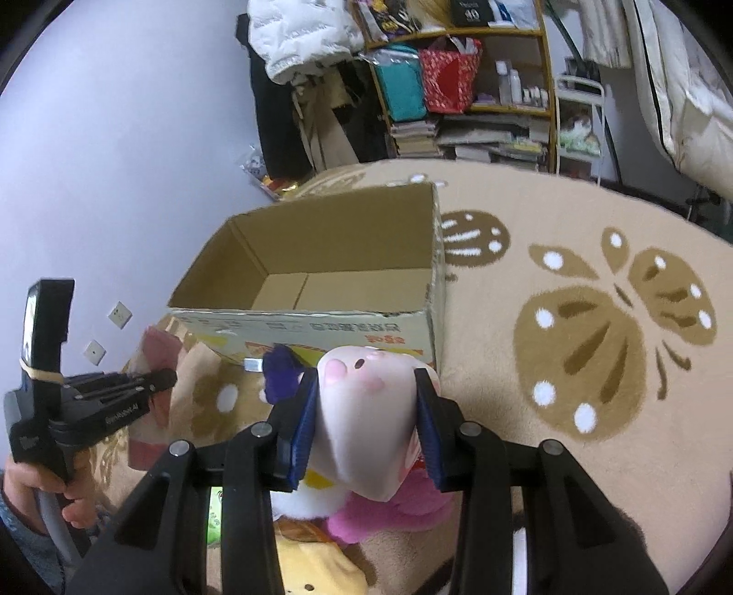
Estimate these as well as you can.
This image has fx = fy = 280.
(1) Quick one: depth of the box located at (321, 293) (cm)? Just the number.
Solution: 32.6
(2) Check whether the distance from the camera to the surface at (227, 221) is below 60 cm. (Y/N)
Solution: Y
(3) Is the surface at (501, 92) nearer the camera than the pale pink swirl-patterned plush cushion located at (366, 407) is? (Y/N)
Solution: N
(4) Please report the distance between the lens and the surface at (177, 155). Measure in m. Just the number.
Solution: 0.841
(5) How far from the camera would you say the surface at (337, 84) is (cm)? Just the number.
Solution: 89.4
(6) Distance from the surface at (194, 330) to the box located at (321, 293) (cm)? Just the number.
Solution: 15.0
